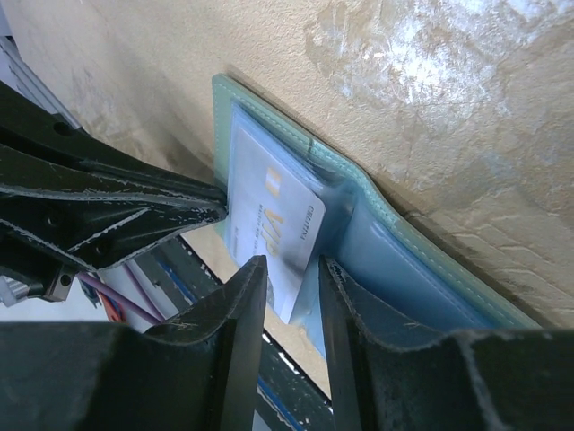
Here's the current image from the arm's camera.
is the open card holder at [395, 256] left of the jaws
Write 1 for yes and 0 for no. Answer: 0
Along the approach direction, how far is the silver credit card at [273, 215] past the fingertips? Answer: 1.3 cm
